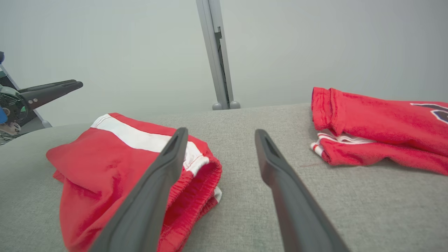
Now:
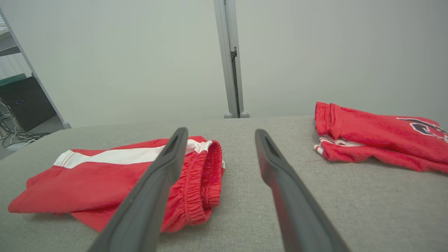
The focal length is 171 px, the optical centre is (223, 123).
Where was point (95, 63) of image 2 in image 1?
[66, 55]
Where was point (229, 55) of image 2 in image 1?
[213, 37]
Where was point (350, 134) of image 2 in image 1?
[357, 129]
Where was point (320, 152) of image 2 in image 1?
[319, 153]
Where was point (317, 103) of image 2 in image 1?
[315, 89]
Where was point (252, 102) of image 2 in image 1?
[242, 90]
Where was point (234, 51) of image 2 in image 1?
[219, 32]
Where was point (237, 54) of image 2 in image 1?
[222, 35]
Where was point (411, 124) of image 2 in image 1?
[433, 111]
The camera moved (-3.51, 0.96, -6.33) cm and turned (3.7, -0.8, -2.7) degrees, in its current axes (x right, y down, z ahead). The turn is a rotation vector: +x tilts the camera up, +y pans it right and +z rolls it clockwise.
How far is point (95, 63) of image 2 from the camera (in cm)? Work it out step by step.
Match in image 1: (66, 55)
Lens distortion: too large to triangulate
Depth by eye ≈ 74.1 cm
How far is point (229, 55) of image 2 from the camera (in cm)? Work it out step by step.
Match in image 1: (213, 37)
Lens distortion: small
Corrected for the turn = (213, 37) rotated by (-3.7, 0.8, 2.7) degrees = (219, 50)
Shift in x = 219 − 229 = -10 px
Pixels from centre = 219 − 223 = -4 px
Depth = (focal length × move right − pixels from centre × move ahead) / shift = (171 × (-3.51) − (-4) × (-6.33)) / (-10) = (-600.21 − 25.32) / (-10) = -625.53 / (-10) = 62.6 cm
